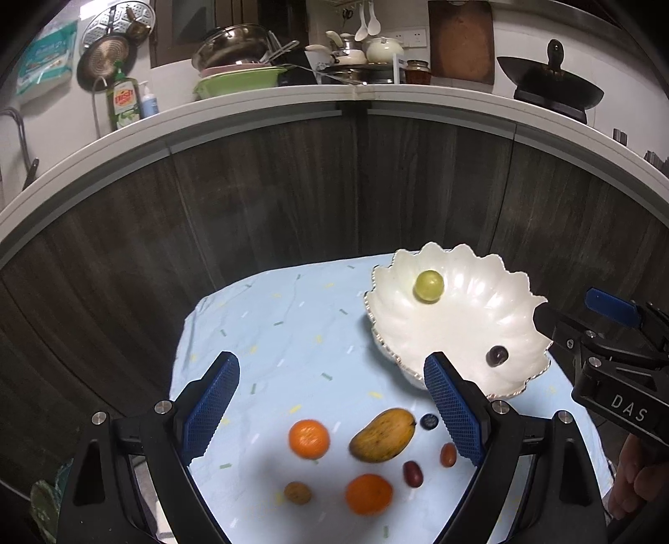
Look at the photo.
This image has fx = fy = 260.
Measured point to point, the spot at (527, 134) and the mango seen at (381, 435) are 0.52 metres apart.
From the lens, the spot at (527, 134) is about 0.29 metres away.
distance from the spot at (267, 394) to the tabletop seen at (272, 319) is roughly 0.13 metres
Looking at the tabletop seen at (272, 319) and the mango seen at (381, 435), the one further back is the tabletop.
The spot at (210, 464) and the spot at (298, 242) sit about 0.51 metres from each other.
